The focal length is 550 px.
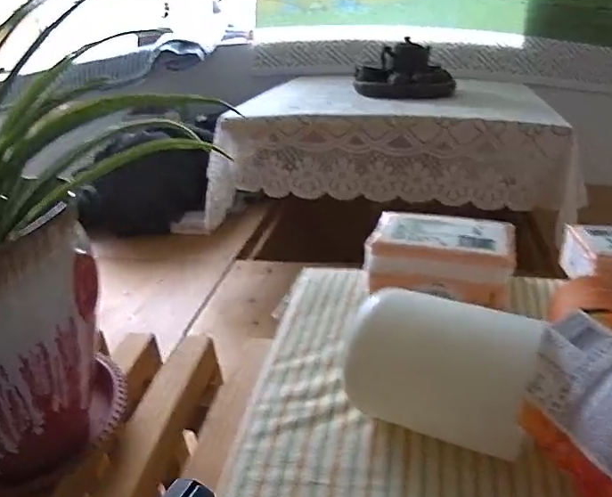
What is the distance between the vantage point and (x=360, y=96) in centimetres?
125.0

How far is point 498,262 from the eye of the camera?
1.248ft

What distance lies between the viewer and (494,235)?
41.6cm

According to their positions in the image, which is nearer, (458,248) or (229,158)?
(458,248)

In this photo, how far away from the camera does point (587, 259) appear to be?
1.266 feet

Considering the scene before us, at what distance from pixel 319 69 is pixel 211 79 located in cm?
36.6

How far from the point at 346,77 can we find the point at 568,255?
1263 millimetres

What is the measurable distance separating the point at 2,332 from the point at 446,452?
23.7cm

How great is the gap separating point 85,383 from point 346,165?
0.843 metres

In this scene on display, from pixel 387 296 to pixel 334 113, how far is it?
2.753 ft

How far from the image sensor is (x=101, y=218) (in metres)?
1.435

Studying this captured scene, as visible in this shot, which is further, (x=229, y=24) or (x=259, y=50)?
(x=229, y=24)

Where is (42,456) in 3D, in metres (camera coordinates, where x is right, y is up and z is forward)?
(-0.163, -0.112, 0.282)

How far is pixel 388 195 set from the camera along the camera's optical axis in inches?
43.04

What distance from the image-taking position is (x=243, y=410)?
334 mm

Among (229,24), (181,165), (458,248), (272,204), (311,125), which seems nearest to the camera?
(458,248)

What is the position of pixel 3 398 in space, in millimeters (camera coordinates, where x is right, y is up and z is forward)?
(-161, -68, 246)

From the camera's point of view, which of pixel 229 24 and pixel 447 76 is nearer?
pixel 447 76

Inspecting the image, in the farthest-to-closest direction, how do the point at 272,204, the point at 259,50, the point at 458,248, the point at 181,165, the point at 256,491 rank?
the point at 259,50 > the point at 272,204 > the point at 181,165 > the point at 458,248 > the point at 256,491

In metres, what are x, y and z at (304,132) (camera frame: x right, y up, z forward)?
(-0.010, 0.230, 1.079)

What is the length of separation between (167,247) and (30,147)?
3.579ft

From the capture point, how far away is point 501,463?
0.256 meters

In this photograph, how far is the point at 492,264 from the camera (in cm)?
38.2
